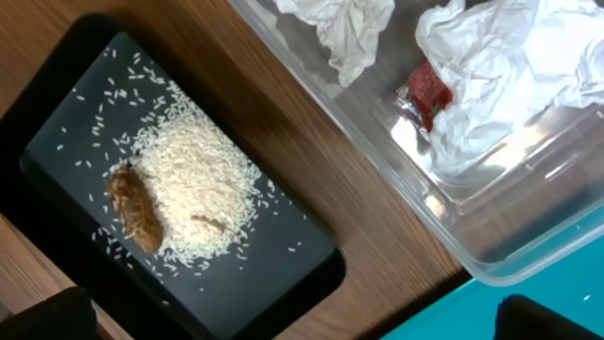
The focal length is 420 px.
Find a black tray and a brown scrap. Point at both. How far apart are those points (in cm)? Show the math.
Black tray: pixel (270, 277), depth ≈ 36.3 cm
Brown scrap: pixel (136, 209), depth ≈ 34.4 cm
Offset across the image ≈ 12.4 cm
Depth offset = 36.3 − 34.4 = 1.9 cm
Straight-line distance = √(offset across the image² + depth offset²) = √(12.4² + 1.9²) = 12.5 cm
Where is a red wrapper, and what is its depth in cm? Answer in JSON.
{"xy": [428, 90], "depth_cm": 27.5}
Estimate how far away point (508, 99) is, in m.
0.256
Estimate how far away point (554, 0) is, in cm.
24.4
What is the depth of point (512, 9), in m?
0.243
